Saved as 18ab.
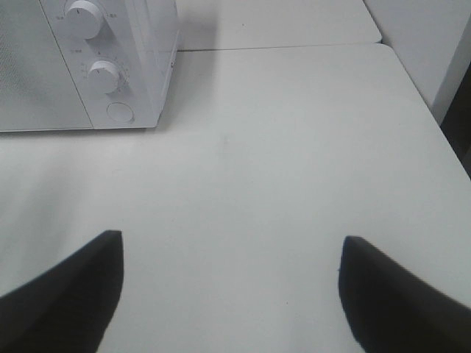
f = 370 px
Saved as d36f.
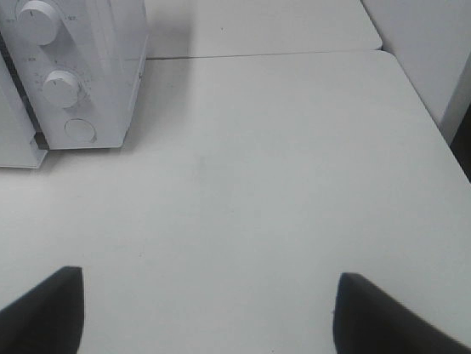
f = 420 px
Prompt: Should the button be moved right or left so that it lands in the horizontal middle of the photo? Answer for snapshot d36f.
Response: right

